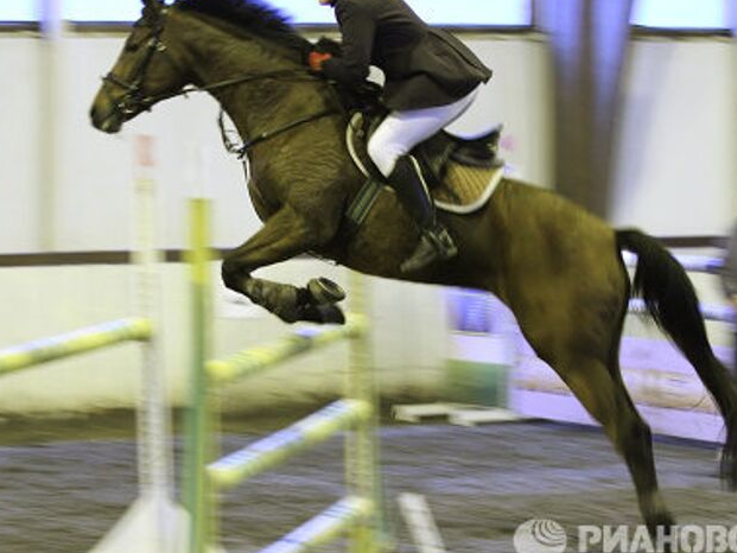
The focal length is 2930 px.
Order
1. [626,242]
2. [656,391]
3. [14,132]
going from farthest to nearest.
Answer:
[14,132] > [656,391] > [626,242]

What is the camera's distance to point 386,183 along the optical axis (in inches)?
409

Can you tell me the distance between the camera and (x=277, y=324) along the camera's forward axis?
18195 mm

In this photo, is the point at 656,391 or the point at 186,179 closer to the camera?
the point at 656,391

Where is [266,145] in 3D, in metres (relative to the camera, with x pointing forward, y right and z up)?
(10.62, -0.37, 0.47)

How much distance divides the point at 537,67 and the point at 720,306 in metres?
5.24

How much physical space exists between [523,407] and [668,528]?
24.8 feet

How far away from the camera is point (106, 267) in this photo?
17.9 m

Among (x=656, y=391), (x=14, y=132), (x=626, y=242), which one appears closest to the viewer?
(x=626, y=242)

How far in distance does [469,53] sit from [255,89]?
2.64 feet

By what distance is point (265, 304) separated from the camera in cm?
1021

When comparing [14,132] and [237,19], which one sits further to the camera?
[14,132]

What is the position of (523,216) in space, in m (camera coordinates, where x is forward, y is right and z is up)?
(10.65, 0.56, 0.22)

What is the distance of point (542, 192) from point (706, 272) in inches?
203

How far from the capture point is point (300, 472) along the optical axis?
14784mm

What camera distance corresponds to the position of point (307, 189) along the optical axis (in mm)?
10312

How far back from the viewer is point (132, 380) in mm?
17907

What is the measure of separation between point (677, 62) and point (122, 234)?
459 centimetres

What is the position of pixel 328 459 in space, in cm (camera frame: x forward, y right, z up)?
(1560, -21, -97)

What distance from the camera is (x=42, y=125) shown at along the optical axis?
63.0ft

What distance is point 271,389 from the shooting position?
18.3 metres

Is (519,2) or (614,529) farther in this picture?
(519,2)

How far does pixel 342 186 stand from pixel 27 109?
9048 millimetres
